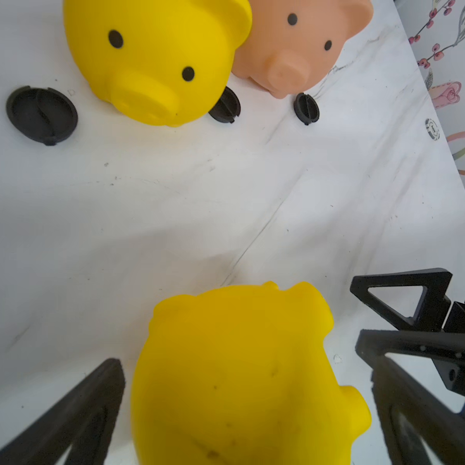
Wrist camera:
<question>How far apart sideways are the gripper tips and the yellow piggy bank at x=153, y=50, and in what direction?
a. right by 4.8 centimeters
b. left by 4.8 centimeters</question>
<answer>b</answer>
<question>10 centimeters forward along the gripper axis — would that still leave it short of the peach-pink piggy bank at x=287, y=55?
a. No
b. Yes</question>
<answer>b</answer>
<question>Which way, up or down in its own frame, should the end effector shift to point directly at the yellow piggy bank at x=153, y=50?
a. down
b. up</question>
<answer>b</answer>
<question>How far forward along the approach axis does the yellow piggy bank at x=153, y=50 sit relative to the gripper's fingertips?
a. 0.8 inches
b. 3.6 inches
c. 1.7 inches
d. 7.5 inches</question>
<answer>b</answer>
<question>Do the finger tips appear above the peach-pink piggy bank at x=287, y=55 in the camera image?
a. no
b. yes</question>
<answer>a</answer>
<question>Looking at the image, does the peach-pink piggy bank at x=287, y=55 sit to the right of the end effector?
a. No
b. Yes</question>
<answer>b</answer>
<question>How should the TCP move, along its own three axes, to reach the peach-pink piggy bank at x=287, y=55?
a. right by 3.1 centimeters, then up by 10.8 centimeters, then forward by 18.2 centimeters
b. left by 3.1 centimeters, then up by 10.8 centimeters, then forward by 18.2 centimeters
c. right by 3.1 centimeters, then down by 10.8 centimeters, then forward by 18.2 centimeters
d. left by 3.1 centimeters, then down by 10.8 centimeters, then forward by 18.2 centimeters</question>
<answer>a</answer>
